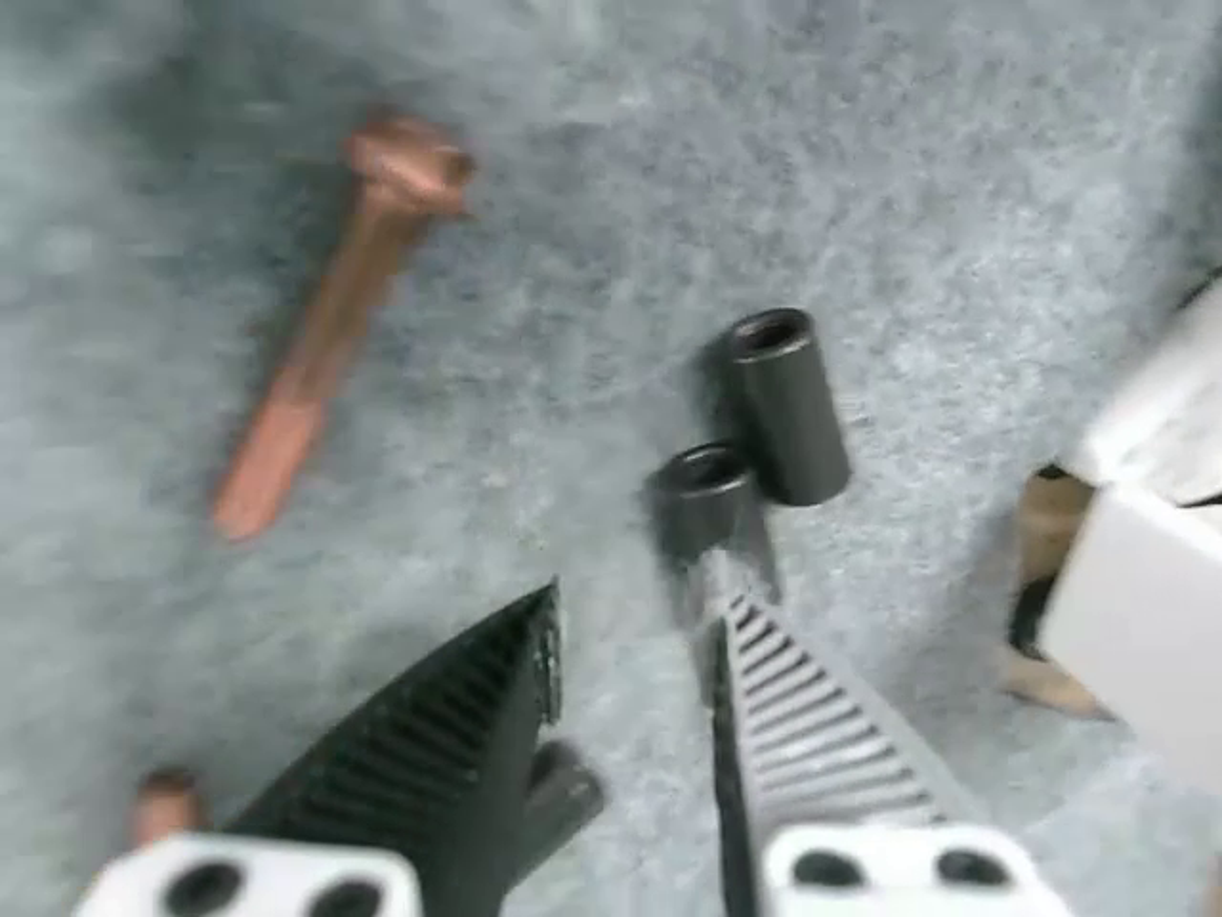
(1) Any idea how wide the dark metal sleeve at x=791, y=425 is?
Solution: The dark metal sleeve at x=791, y=425: about 0.6 inches.
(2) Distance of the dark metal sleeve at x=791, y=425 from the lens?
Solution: Roughly 6.0 inches.
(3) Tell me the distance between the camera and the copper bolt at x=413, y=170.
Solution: Its depth is about 4.8 inches.
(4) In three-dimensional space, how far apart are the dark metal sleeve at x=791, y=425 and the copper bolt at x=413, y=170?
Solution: Looks like 3.0 inches.
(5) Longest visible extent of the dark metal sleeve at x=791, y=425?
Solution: I'd say 1.4 inches.
